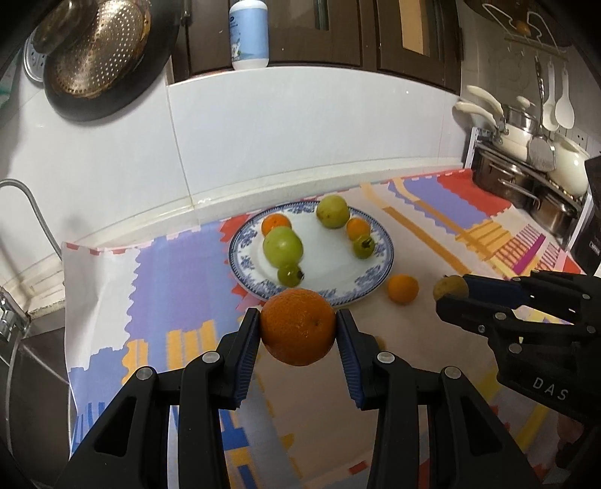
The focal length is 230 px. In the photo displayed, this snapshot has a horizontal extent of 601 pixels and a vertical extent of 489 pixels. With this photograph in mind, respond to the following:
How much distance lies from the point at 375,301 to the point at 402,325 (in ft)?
0.136

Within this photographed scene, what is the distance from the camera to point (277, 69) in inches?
10.12

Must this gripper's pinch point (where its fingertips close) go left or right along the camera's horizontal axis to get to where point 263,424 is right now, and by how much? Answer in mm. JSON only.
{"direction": "left", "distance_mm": 27}

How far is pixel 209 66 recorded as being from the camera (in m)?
0.263

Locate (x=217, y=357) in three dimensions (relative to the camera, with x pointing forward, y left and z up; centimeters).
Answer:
(7.4, 2.9, -3.7)

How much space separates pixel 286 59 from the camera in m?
0.299

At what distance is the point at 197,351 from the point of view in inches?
7.81

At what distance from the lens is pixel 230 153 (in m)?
0.319

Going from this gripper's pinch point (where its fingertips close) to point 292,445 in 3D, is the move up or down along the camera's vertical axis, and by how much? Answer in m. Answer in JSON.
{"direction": "down", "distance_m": 0.110}

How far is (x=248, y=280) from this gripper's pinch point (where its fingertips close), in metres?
0.135

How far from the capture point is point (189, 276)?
27.9 cm

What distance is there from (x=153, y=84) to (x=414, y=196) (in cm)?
50.0

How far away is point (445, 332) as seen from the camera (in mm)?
195

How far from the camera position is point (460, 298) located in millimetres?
115

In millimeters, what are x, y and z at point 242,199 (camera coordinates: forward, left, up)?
(359, 89, 90)

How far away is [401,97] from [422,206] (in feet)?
0.748

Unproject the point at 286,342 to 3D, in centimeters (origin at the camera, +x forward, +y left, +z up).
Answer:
(9.5, 0.5, -3.8)

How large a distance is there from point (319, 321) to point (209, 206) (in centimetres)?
30.4

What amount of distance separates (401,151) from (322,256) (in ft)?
1.087

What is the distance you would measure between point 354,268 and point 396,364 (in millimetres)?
204

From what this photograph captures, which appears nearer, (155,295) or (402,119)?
(155,295)

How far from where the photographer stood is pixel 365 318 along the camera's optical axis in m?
0.220

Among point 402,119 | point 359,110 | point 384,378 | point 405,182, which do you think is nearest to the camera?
point 384,378

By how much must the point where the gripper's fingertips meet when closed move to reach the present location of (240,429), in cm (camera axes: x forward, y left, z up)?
(1.2, 4.5, -10.4)

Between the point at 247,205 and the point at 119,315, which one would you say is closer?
the point at 119,315

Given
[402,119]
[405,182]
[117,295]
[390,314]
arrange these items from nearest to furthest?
[390,314] < [117,295] < [402,119] < [405,182]

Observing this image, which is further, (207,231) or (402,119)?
(402,119)
